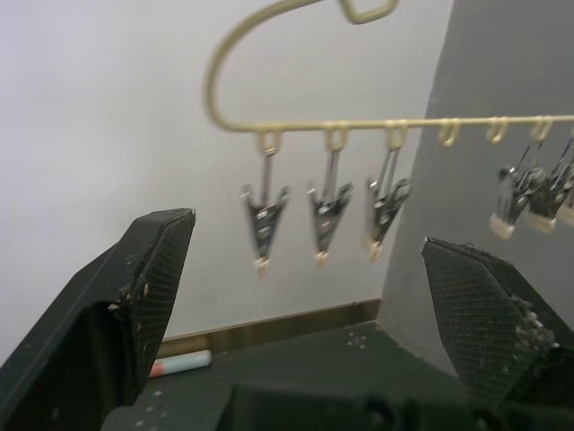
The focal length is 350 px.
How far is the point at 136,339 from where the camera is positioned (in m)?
0.067

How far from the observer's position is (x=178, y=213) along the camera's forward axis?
9.6 centimetres

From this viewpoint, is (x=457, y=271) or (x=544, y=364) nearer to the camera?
(x=544, y=364)

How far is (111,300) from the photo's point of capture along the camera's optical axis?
62mm

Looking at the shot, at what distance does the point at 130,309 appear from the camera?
6.4 centimetres

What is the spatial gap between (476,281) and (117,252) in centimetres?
8.0

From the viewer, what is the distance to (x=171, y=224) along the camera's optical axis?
0.084m

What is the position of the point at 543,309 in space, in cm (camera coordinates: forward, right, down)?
(6.9, 5.1, 1.8)

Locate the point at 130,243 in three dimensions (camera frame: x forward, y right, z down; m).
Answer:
(0.075, -0.033, 0.006)

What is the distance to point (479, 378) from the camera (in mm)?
78

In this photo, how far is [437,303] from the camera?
0.099 metres

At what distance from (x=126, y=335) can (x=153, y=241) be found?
0.063ft

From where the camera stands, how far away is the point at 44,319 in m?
0.061

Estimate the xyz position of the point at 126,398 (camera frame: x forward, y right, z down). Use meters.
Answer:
(0.069, -0.032, 0.036)

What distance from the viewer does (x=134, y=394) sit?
0.069 meters

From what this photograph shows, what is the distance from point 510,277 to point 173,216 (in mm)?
80

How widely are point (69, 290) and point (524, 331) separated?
0.283 ft
